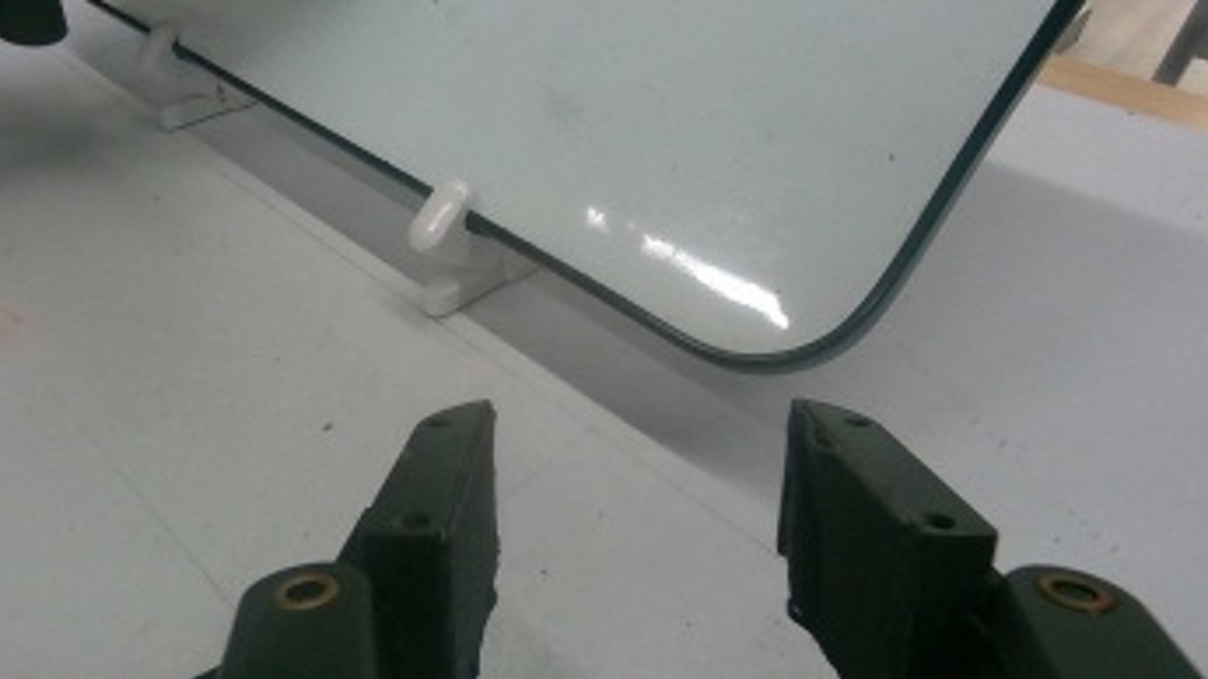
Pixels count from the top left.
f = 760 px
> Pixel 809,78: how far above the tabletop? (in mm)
It's 74 millimetres up.
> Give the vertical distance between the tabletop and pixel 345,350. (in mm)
Its height is 0 millimetres.
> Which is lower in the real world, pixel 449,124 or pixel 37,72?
Pixel 37,72 is lower.
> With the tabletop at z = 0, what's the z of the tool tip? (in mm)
The tips are 63 millimetres up.
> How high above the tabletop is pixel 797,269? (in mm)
It's 47 millimetres up.
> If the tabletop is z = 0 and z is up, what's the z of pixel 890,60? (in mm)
It's 80 millimetres up.
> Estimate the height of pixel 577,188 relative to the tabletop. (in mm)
Its height is 43 millimetres.
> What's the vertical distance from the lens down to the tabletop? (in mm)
The camera is at 150 millimetres.
